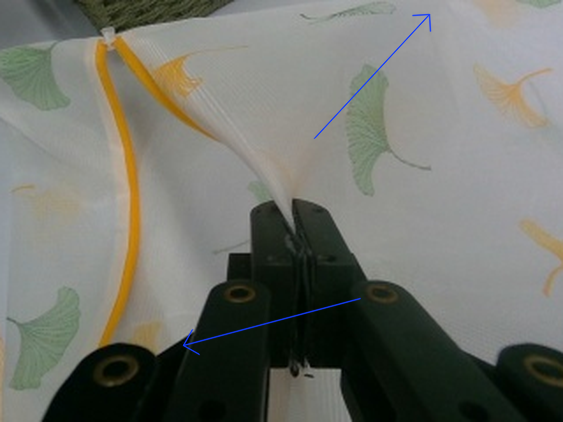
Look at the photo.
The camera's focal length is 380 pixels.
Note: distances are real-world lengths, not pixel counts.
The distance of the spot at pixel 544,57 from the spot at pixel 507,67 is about 2.7 centimeters.
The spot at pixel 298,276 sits 8.5 centimeters from the camera.
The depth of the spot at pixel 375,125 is 24.9 centimeters.
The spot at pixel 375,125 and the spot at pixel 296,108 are 5.2 centimeters apart.
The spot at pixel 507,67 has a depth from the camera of 26.6 centimeters.
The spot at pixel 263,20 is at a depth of 25.1 centimeters.
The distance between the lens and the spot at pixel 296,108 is 24.1 centimeters.
